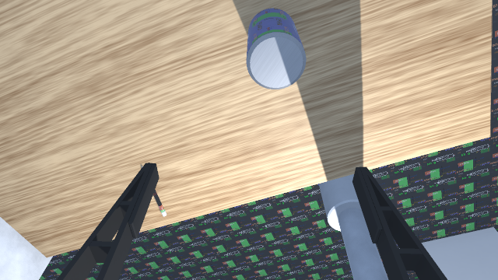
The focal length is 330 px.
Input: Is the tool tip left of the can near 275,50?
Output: yes
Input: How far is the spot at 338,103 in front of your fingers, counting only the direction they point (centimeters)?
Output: ~35.3 centimeters
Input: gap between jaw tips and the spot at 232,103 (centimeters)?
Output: ~39.0 centimeters
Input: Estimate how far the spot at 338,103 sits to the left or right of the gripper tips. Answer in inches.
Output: right by 5.1 inches
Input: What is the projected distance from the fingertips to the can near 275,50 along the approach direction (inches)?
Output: ~9.2 inches
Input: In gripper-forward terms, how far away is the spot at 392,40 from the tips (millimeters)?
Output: ~358 millimeters
